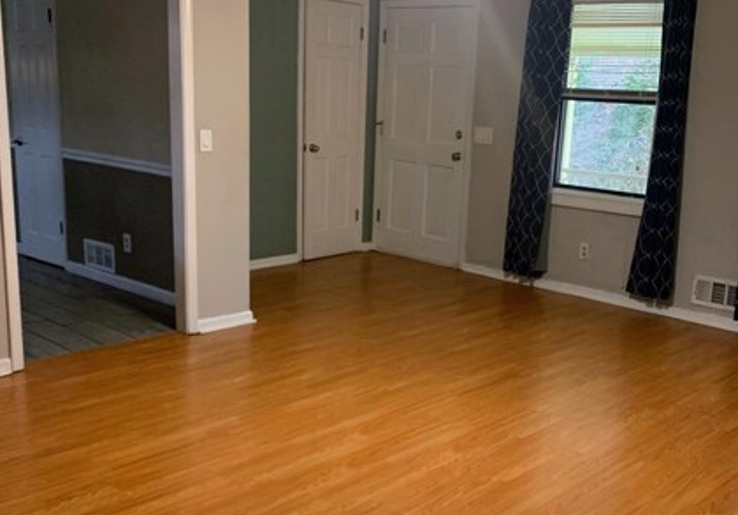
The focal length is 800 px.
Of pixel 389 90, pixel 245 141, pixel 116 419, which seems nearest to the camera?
pixel 116 419

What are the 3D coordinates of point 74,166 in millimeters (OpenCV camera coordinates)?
(-2089, -652, 5852)

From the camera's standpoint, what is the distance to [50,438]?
3.37m

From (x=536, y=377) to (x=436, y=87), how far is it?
311 centimetres

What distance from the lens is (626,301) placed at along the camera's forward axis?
555 cm

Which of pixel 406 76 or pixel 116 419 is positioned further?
pixel 406 76

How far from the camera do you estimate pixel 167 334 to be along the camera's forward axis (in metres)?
4.72

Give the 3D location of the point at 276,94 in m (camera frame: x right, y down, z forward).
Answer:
(-0.71, -1.27, 6.26)

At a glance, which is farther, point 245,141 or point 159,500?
point 245,141

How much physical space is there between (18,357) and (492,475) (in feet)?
7.97

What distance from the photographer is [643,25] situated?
5.27m

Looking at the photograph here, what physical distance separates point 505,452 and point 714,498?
829 millimetres

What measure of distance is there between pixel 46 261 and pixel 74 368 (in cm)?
235

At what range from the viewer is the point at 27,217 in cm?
638

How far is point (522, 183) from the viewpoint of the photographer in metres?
5.88

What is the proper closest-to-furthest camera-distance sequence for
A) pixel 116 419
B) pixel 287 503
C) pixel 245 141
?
1. pixel 287 503
2. pixel 116 419
3. pixel 245 141

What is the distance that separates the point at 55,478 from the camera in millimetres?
3047

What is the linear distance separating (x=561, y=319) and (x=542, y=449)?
6.64 ft

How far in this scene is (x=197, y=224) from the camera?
4.60m

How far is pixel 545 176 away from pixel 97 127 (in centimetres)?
316

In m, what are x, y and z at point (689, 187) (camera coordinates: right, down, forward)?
(2.11, -0.46, 5.14)

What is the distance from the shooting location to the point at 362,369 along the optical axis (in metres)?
4.24

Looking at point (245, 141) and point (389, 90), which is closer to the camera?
point (245, 141)
